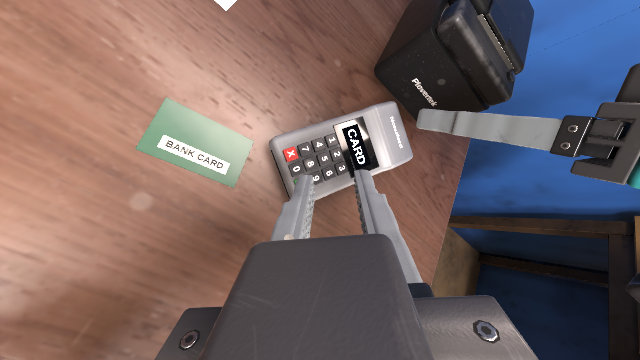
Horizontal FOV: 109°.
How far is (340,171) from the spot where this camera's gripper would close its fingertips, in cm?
9.0

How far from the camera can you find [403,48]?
292mm

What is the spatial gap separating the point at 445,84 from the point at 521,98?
1.394ft

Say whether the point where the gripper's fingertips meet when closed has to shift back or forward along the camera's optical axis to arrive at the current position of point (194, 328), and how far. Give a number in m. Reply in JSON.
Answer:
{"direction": "back", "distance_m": 0.110}

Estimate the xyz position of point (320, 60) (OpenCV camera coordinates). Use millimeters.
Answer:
(1, -156, 301)

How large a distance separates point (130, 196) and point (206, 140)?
7.7 cm

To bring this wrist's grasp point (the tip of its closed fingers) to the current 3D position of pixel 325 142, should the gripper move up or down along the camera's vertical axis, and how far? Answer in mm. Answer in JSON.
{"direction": "up", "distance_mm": 44}

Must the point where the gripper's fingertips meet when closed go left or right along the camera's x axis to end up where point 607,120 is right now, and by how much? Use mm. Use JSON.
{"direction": "right", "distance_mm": 136}

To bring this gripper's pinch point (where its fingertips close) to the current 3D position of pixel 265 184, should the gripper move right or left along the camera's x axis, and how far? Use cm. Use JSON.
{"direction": "left", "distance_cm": 6.9}

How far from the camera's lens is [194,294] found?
0.673ft

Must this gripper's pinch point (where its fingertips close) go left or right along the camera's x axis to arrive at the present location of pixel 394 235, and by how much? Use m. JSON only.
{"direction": "right", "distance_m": 0.020}

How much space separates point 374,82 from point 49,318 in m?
0.409

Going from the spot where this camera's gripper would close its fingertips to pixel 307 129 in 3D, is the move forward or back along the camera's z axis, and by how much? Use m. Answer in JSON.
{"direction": "forward", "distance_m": 0.081}

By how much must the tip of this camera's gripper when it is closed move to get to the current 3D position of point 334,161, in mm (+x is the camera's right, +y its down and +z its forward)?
(6, -23, 87)

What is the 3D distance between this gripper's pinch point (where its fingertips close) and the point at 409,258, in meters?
0.092

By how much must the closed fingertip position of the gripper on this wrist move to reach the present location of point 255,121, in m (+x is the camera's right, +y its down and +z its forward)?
(-0.080, -0.065, 0.080)

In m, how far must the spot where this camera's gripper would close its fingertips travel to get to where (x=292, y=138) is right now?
0.096

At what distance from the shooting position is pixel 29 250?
6.26 inches

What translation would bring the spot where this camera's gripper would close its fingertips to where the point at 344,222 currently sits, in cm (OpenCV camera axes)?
(2.1, 5.2, 12.6)

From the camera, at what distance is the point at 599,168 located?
0.393ft
